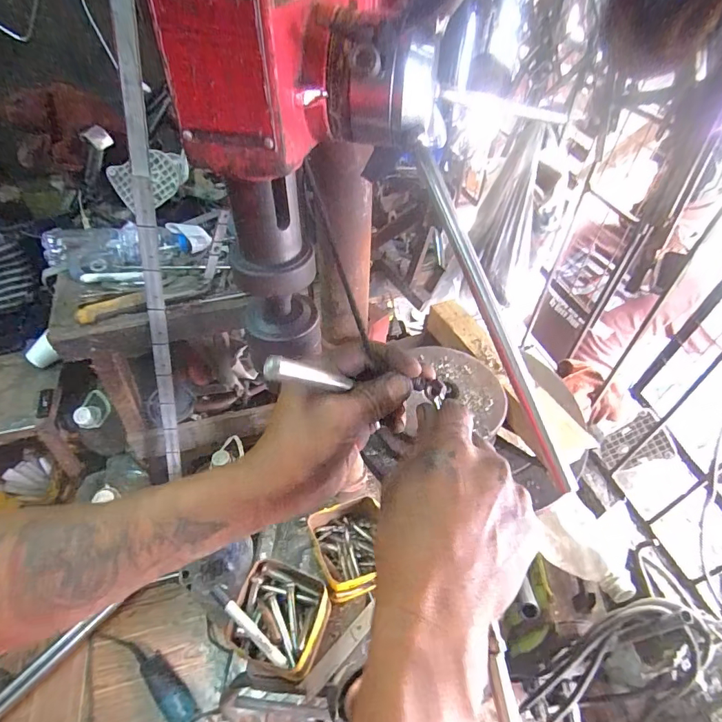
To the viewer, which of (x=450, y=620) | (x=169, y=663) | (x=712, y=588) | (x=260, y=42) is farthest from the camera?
(x=169, y=663)

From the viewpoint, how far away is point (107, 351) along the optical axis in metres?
0.771

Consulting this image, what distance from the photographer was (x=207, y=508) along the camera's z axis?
270mm

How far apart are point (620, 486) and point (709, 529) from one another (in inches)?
6.46

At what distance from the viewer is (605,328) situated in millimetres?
1301

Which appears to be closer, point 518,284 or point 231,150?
point 231,150

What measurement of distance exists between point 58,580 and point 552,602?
0.841 metres

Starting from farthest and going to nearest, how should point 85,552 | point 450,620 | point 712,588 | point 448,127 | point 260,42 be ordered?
1. point 448,127
2. point 712,588
3. point 85,552
4. point 450,620
5. point 260,42

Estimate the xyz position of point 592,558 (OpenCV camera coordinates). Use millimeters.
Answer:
(407, 346, 789)

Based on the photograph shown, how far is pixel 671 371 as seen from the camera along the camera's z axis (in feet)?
2.892

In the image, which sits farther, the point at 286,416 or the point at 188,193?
the point at 188,193

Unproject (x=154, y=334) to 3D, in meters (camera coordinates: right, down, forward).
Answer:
(-0.338, -0.043, 0.736)

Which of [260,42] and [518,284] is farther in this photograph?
[518,284]

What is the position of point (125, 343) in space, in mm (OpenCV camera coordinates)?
(-388, -29, 742)

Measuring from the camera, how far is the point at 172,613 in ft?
3.703

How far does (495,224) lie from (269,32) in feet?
2.476

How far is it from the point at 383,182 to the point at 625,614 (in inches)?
36.97

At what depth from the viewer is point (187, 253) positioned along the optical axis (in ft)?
2.750

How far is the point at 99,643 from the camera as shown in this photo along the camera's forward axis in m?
1.077

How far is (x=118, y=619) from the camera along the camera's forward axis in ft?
3.695

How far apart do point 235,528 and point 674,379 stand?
0.916 metres

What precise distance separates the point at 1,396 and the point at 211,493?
40.20 inches

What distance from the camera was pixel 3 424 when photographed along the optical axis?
37.23 inches
